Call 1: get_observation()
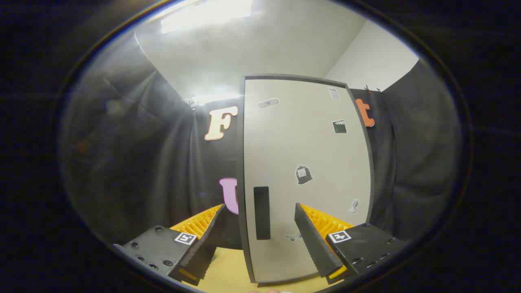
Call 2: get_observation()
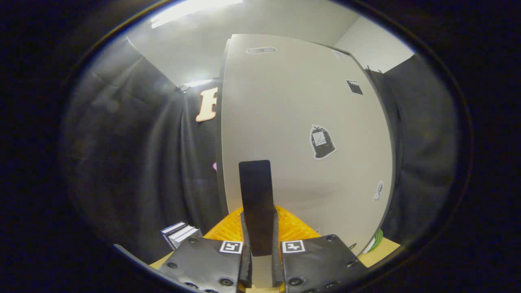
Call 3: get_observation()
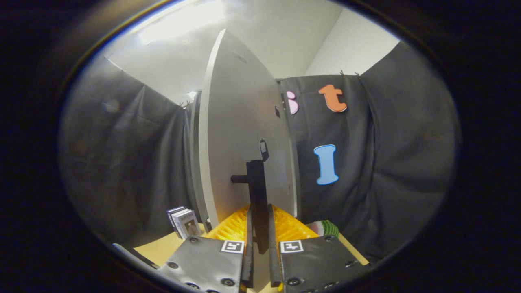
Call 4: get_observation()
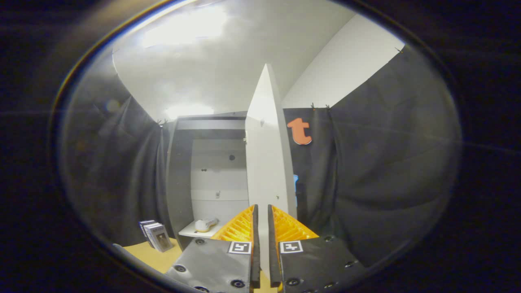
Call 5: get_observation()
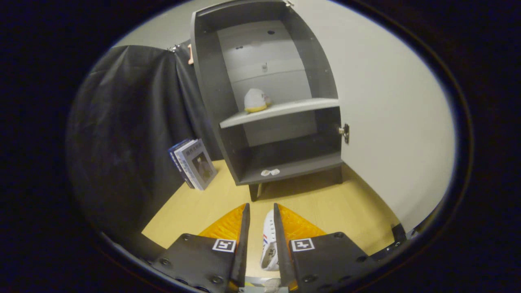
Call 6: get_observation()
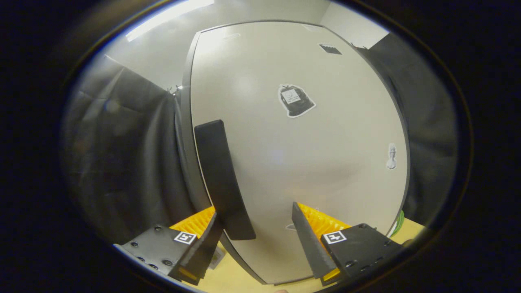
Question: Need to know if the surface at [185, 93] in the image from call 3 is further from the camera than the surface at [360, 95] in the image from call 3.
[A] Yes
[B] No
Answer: [A] Yes

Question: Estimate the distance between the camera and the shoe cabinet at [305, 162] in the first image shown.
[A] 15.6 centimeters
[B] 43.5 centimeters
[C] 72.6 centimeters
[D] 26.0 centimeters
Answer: [D] 26.0 centimeters

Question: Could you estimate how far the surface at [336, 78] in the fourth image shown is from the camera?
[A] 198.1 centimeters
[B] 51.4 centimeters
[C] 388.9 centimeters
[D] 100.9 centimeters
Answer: [D] 100.9 centimeters

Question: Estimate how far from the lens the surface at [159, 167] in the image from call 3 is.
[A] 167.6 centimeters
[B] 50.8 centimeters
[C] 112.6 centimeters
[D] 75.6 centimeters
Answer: [D] 75.6 centimeters

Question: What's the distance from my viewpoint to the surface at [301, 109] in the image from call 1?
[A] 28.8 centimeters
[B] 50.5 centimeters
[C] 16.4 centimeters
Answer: [A] 28.8 centimeters

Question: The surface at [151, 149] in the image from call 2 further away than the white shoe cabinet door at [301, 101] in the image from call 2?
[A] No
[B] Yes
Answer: [B] Yes

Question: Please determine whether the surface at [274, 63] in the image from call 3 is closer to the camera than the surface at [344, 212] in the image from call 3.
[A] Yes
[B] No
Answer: [B] No

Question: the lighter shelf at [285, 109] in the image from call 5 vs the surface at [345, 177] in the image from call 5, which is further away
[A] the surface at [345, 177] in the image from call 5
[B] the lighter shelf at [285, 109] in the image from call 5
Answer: [A] the surface at [345, 177] in the image from call 5

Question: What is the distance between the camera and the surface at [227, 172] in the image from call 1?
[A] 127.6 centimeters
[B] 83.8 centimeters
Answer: [B] 83.8 centimeters

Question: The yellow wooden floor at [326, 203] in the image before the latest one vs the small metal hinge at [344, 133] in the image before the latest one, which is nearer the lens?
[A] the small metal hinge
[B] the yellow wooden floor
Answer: [A] the small metal hinge

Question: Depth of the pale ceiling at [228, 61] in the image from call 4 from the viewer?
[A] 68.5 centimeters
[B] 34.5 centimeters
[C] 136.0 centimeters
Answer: [C] 136.0 centimeters

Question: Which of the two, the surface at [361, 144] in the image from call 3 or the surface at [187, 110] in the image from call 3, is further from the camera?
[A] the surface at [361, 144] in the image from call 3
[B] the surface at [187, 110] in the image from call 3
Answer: [B] the surface at [187, 110] in the image from call 3

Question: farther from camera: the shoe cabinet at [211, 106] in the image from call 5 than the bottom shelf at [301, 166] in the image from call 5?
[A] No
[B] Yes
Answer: [A] No

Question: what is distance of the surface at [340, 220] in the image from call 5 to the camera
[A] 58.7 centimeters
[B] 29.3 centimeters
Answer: [B] 29.3 centimeters

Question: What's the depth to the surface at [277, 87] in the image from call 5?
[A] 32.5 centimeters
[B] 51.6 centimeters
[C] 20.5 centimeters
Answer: [B] 51.6 centimeters

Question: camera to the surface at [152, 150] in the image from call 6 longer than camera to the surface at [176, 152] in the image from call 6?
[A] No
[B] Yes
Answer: [A] No

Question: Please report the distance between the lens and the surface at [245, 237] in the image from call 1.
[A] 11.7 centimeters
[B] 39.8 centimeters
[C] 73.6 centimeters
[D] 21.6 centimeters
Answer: [D] 21.6 centimeters

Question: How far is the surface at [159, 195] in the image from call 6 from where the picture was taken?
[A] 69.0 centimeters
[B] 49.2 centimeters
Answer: [B] 49.2 centimeters

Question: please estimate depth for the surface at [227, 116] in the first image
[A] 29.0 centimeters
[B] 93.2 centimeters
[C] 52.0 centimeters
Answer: [B] 93.2 centimeters

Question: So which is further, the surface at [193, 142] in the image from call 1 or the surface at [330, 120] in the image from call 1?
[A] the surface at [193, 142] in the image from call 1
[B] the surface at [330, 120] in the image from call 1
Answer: [A] the surface at [193, 142] in the image from call 1

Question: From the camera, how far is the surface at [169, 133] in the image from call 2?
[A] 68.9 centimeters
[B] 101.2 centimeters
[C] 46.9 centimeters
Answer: [A] 68.9 centimeters

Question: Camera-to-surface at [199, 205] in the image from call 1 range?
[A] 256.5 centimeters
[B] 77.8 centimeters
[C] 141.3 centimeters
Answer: [B] 77.8 centimeters

